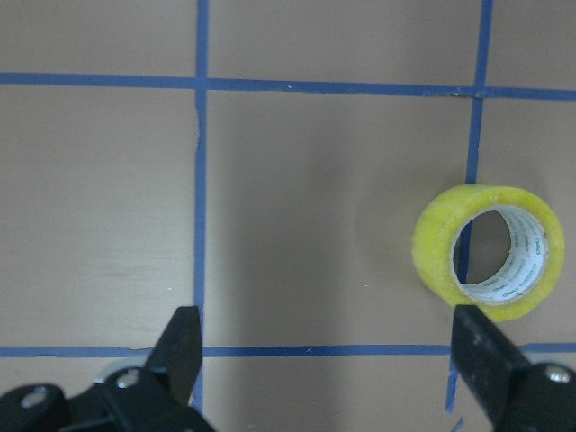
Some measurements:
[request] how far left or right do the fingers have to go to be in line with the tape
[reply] Right 0.180 m
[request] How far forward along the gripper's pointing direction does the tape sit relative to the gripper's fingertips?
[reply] 0.193 m
